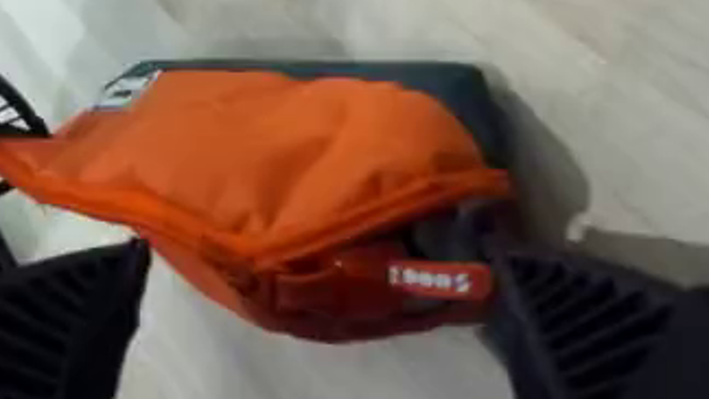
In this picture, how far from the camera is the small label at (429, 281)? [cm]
19.7 cm
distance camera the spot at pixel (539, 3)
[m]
0.236 m
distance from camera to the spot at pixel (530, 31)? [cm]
24.0 cm
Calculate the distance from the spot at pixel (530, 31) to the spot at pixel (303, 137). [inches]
3.0 in
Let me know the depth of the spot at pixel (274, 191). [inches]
8.3 in
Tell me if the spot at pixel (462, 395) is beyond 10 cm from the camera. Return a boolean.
True
